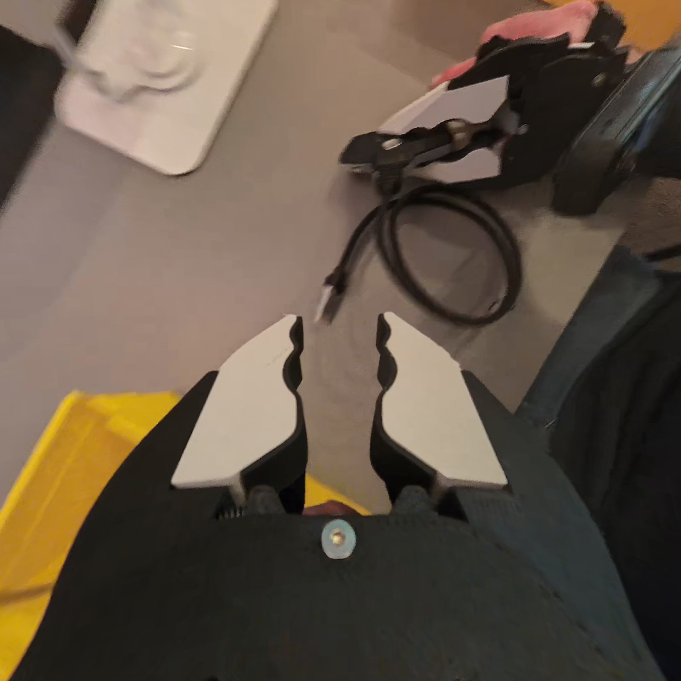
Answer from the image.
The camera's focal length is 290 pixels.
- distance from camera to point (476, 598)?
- Point (476, 598) sits about 4.2 cm away.
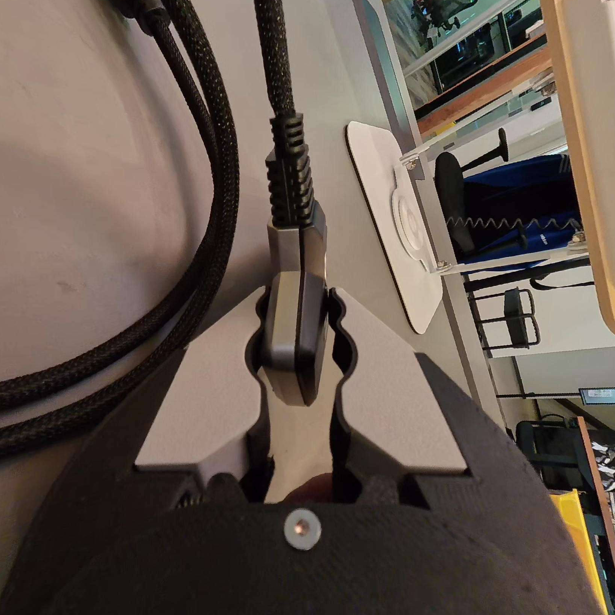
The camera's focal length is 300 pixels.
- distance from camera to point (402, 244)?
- Point (402, 244) sits about 33.7 cm away.
